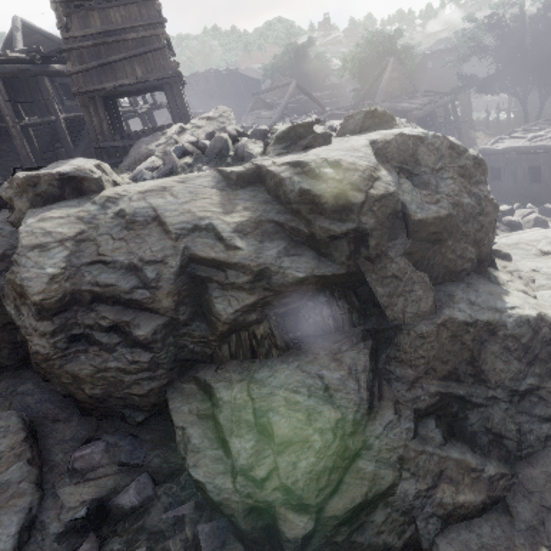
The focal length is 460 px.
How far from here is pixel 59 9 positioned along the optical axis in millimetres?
16343

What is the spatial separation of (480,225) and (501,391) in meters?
3.97

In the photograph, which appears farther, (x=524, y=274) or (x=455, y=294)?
(x=524, y=274)

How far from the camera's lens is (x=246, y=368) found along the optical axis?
885cm

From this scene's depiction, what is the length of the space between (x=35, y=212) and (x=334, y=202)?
252 inches

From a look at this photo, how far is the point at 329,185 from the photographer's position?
8535 millimetres

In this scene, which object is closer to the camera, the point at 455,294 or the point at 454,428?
the point at 454,428

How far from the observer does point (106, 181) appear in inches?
433

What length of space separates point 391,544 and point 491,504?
1.83 meters

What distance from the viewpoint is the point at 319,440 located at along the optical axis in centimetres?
749

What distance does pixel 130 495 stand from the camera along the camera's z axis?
8.73 metres

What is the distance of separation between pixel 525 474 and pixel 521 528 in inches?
38.0

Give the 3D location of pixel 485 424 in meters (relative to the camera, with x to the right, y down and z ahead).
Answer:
(4.01, 2.79, 8.51)

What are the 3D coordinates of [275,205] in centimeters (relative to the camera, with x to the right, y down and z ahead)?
(4, -149, 953)

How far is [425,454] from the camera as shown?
7902mm

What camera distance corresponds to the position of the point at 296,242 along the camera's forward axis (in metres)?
9.28

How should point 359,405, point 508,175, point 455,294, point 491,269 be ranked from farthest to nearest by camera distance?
point 508,175
point 491,269
point 455,294
point 359,405

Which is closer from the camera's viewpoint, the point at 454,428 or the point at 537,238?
the point at 454,428

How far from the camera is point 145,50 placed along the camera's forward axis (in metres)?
17.0

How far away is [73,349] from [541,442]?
29.3ft

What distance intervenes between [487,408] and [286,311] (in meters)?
4.30

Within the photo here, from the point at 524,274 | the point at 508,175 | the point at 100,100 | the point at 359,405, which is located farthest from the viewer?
the point at 508,175

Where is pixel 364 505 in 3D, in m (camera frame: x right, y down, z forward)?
(1.45, 3.62, 7.46)
